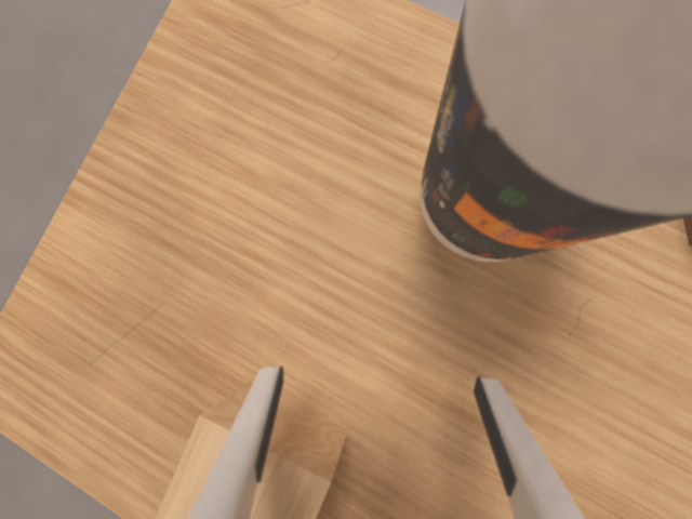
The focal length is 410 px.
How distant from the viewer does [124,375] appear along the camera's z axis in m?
0.18

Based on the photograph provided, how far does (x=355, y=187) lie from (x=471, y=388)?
9.6cm

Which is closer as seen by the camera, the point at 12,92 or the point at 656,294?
the point at 656,294

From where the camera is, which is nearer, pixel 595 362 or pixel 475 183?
pixel 475 183

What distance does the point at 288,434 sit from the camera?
14.2 centimetres

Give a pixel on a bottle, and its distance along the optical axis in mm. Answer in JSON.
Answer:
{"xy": [560, 125], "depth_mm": 48}

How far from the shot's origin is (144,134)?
0.19 m

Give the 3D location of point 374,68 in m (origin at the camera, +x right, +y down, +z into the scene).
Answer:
(0.013, -0.083, 0.178)

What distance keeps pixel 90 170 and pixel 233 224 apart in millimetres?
75

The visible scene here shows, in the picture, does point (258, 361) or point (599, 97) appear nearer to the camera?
point (599, 97)

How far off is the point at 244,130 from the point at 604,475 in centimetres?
20.4

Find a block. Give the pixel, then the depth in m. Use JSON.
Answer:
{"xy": [287, 465], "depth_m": 0.125}

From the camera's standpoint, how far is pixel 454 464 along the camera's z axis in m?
0.16

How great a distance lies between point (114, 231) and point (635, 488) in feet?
0.79

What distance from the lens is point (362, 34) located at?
179 millimetres

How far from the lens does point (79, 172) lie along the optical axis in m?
0.19

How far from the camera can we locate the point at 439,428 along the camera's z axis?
16.4 centimetres

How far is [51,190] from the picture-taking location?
0.19 m

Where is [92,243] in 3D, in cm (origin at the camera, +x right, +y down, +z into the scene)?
(-11.7, -0.7, 18.8)
